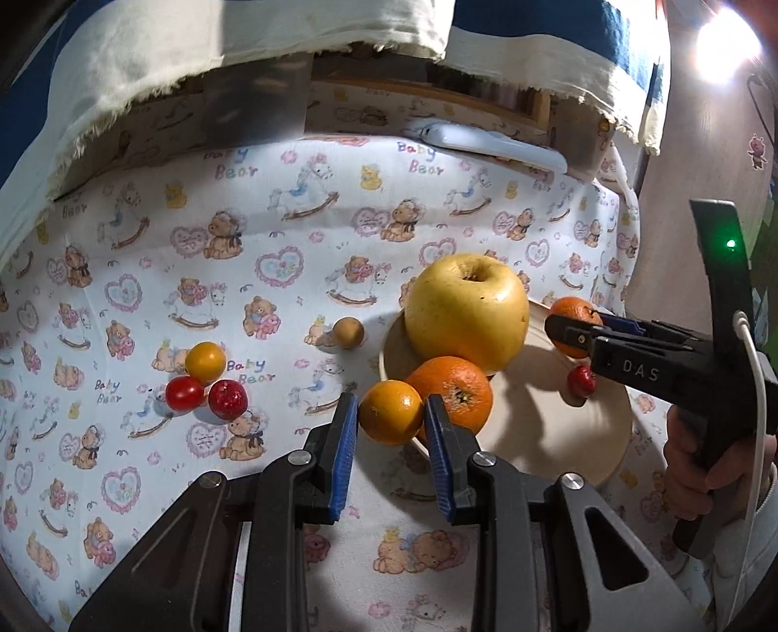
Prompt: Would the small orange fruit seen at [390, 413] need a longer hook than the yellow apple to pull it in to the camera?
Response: no

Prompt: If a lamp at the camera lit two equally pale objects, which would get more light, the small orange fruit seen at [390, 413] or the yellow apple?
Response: the small orange fruit

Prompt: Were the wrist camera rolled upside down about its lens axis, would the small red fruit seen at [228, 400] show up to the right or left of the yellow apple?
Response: right

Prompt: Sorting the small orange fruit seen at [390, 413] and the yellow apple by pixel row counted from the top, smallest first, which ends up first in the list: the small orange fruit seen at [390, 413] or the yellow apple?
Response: the yellow apple

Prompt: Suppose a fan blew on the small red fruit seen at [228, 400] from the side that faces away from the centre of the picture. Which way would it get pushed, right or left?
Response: right

